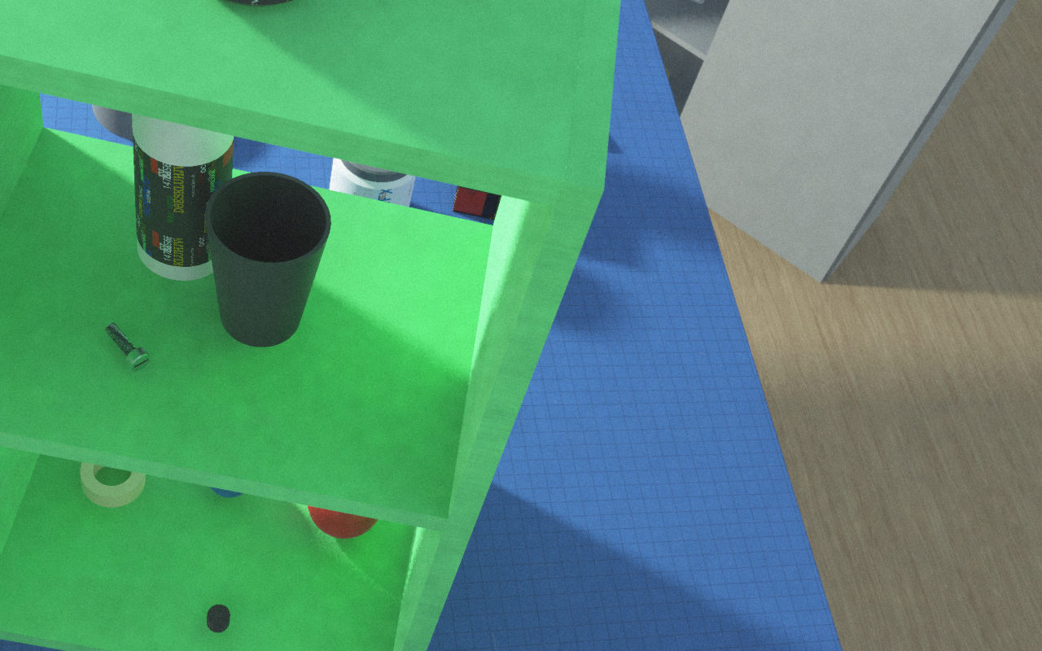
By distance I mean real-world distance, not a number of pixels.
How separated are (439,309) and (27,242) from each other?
27.8 centimetres

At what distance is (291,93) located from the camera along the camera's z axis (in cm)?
56.6

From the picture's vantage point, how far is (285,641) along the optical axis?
1074 mm

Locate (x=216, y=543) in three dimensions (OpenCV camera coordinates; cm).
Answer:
(-25.9, 18.5, 111.2)

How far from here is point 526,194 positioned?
578 millimetres

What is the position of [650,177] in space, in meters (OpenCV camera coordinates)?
(0.149, -0.170, 1.504)

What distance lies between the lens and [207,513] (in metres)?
1.13

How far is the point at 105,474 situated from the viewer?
1.13 meters

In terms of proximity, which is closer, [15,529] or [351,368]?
[351,368]

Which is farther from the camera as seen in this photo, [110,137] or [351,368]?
[110,137]

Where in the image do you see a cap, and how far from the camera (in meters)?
[218, 618], 1.059 meters

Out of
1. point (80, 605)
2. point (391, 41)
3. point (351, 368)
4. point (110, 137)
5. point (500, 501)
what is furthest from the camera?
point (110, 137)

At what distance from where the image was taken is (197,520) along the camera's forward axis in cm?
112.1

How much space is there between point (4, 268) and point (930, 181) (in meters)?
2.51

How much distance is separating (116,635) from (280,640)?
130 millimetres

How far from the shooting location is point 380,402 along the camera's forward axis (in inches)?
33.70

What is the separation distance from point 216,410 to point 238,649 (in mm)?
317

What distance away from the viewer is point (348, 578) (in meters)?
1.12
